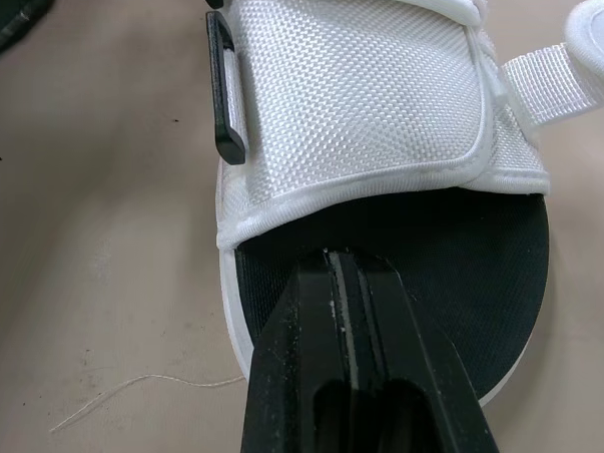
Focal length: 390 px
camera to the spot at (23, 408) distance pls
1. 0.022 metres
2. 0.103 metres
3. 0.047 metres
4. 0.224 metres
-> 2.
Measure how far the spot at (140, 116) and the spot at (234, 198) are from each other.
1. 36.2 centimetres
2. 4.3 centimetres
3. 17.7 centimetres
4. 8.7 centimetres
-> 4.
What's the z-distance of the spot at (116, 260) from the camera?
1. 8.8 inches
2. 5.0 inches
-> 2.
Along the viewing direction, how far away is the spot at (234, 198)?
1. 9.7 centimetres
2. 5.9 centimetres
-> 1.
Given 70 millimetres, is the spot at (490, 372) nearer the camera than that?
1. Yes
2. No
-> 2.
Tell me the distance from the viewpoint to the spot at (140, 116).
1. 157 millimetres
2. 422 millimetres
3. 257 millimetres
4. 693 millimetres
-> 1.
